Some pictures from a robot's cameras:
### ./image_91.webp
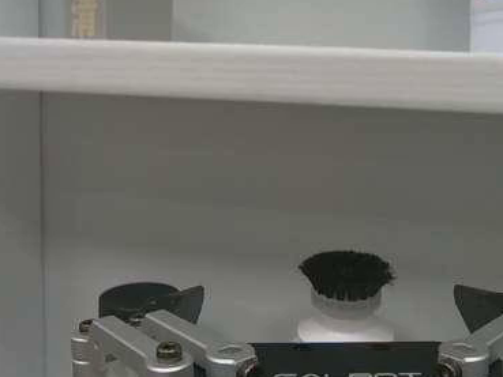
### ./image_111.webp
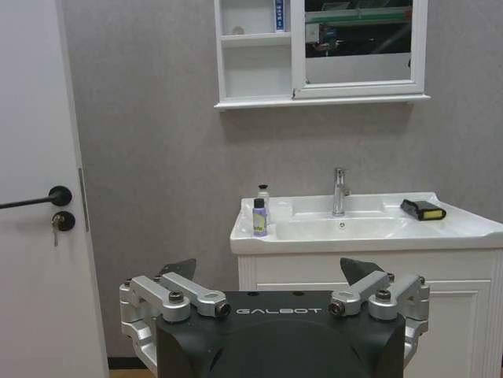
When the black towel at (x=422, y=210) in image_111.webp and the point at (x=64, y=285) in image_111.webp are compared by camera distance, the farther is the black towel at (x=422, y=210) in image_111.webp.
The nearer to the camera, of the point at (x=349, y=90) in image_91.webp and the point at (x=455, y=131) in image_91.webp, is the point at (x=349, y=90) in image_91.webp.
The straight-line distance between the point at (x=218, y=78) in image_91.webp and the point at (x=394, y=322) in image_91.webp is 6.2 in.
